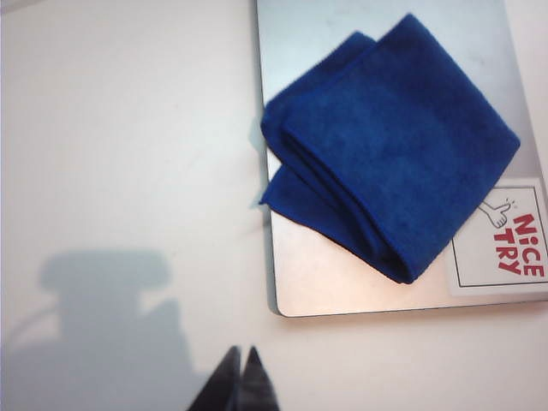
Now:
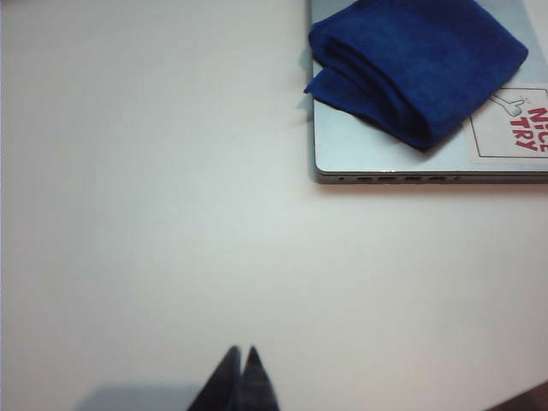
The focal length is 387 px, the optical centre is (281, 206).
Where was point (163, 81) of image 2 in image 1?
[75, 171]
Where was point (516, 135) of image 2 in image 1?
[500, 254]
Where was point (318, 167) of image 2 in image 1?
[279, 309]
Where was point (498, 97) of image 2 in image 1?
[484, 201]
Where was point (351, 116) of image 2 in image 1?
[317, 234]
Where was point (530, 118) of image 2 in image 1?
[515, 229]
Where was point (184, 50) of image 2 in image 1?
[98, 118]
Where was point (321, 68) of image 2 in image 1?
[278, 165]
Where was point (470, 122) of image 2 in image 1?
[452, 241]
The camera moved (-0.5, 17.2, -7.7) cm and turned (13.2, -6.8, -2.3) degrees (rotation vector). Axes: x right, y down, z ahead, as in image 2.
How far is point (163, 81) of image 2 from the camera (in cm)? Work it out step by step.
In image 1: (75, 171)
Lens distortion: small
Without the rotation = (75, 171) rotated by (-13.2, 6.8, 2.3) degrees = (130, 253)
Shift in y = 253 - 81 = 172 px
Pixels from centre = 253 - 206 = 47 px
Depth = (focal length * move down - pixels from centre * move ahead) / shift = (387 * 17.2 - 47 * (-7.7)) / 172 = (6656.4 - (-361.9)) / 172 = 7018.3 / 172 = 40.8 cm
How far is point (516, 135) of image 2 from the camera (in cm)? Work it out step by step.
In image 1: (500, 254)
Lens distortion: small
Without the rotation = (500, 254) rotated by (-13.2, 6.8, 2.3) degrees = (578, 369)
Shift in y = 369 - 135 = 234 px
Pixels from centre = 369 - 206 = 163 px
Depth = (focal length * move down - pixels from centre * move ahead) / shift = (387 * 17.2 - 163 * (-7.7)) / 234 = (6656.4 - (-1255.1)) / 234 = 7911.5 / 234 = 33.8 cm
